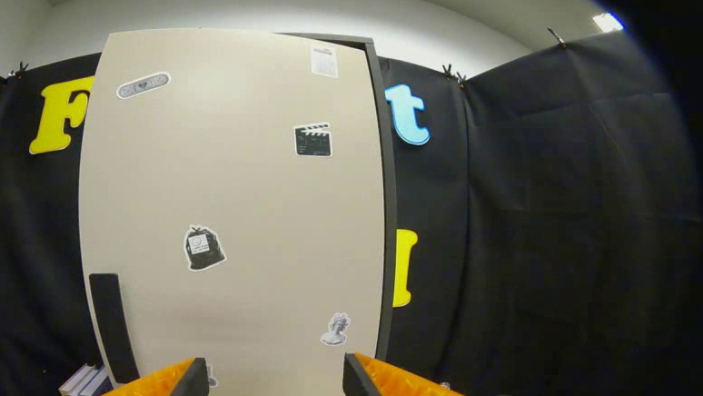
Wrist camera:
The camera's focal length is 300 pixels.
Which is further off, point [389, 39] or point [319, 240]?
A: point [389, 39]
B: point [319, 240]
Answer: A
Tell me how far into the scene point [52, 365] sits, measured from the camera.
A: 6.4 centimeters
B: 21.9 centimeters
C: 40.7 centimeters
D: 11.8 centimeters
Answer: C
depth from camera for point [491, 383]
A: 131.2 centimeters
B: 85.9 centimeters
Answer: B
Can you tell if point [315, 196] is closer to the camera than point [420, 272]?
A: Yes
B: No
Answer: A
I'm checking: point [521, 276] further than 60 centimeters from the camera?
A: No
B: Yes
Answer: B
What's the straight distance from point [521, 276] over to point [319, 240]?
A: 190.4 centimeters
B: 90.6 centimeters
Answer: B
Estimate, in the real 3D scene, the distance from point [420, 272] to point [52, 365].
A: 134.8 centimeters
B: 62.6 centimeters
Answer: A
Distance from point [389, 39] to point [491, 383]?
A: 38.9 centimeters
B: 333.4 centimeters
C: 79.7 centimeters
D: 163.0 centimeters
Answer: D
